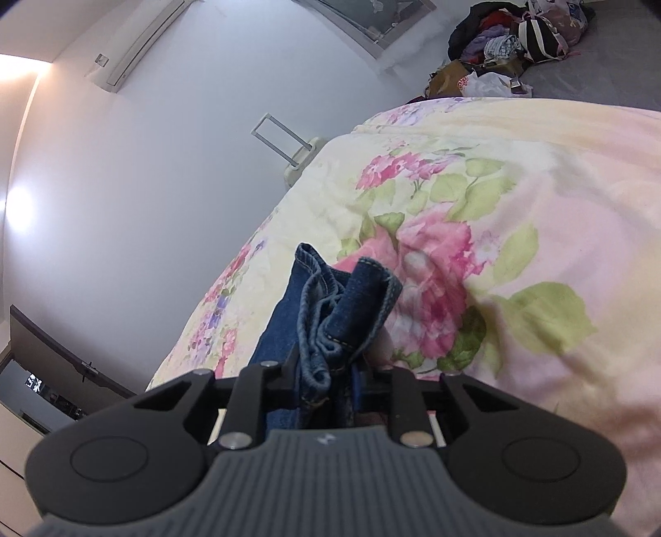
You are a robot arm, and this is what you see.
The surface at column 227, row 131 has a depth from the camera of 5.8 ft.
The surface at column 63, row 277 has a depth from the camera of 6.1 ft.
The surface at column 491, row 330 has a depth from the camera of 0.5 ft.
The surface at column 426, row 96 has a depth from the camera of 5.6 ft.
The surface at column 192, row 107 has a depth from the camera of 5.4 ft.
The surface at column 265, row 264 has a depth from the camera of 2.1 ft.
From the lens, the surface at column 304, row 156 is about 5.8 ft away.
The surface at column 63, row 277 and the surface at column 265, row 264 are 7.8 ft apart.
